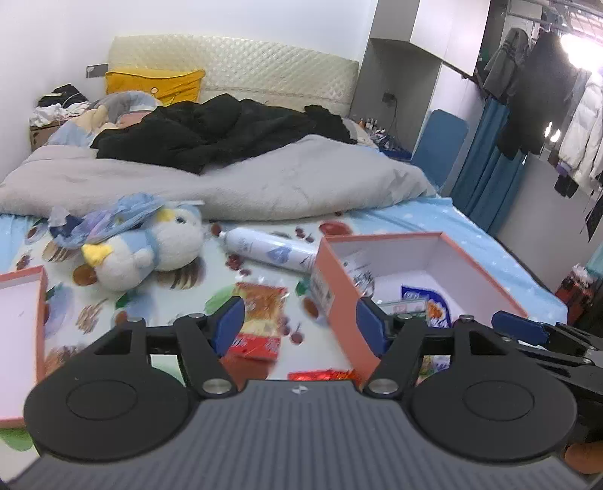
**Question:** Tell me the distance between the camera and the open pink box at pixel (339, 286). Measure in m.
**Answer:** 0.446m

**Question:** Does the surface at (401, 307) sit beyond the 0.3m mark from the camera?
**Answer:** Yes

**Question:** So is the orange-red snack packet at pixel (260, 305) further from the camera than 0.2m, would you say?
**Answer:** Yes

**Question:** depth from camera for the surface at (147, 104)
Measure in m.
**Answer:** 1.154m

**Question:** What's the additional depth of the grey duvet at pixel (263, 185) compared with the plush toy at pixel (147, 248) (m)?
**Answer:** 0.293m

**Question:** camera to the white bottle at pixel (271, 250) distance pls
Measure in m.
**Answer:** 0.559m

